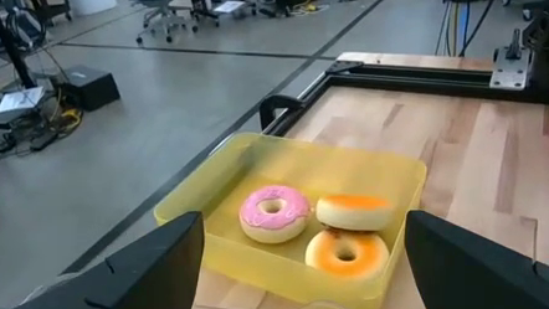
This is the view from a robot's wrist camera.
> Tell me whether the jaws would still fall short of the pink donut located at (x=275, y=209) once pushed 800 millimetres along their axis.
No
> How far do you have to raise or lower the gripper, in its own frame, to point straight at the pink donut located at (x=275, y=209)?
172 millimetres down
